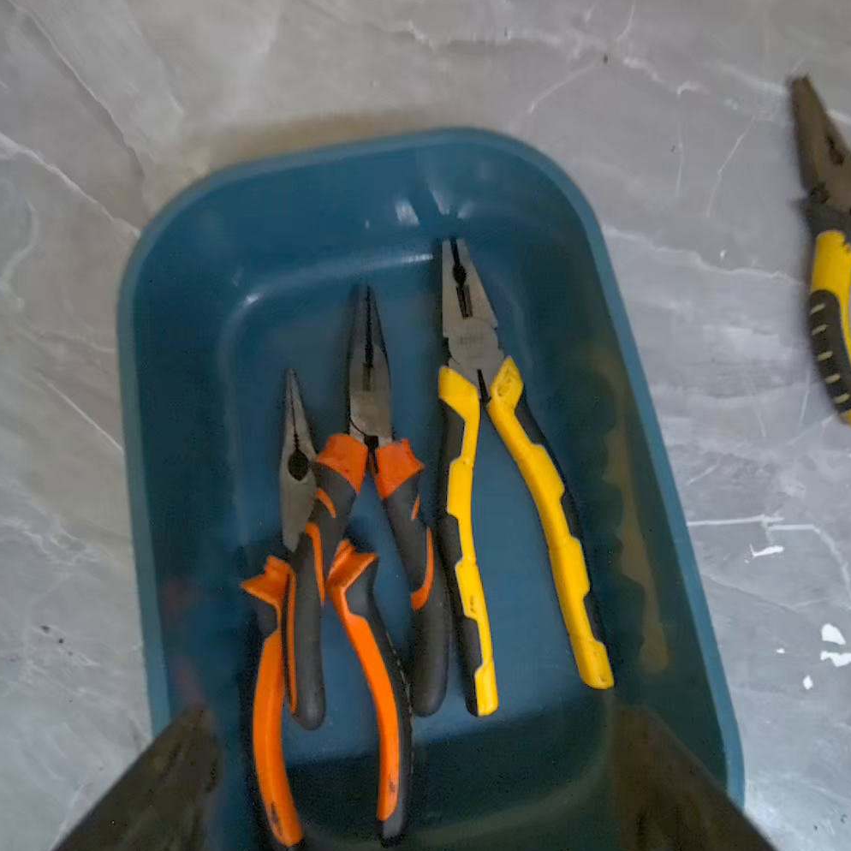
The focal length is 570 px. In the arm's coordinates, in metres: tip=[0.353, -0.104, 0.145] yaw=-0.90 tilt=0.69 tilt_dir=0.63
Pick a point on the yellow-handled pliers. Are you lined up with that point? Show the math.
Yellow-handled pliers: pixel (843, 213)
Where the gripper would land if it went straight down: (394, 628)
Gap right in the image ≈ 0.201 m
Gap up in the image ≈ 0.167 m
Image right, in the arm's axes = (cos(yaw), sin(yaw)) = (cos(-0.90), sin(-0.90)) = (0.622, -0.783)
Image up, in the arm's axes = (-sin(yaw), cos(yaw)) = (0.783, 0.622)
Move = gap right × image right + gap up × image up = 0.201 × (0.622, -0.783) + 0.167 × (0.783, 0.622) = (0.256, -0.054) m
New position = tip + move = (0.353, -0.104) + (0.256, -0.054) = (0.609, -0.158) m
Distance to move = √(0.256² + (-0.054)²) = 0.262 m
Lined up (within 0.02 m)? 0.262 ≥ 0.02, so no
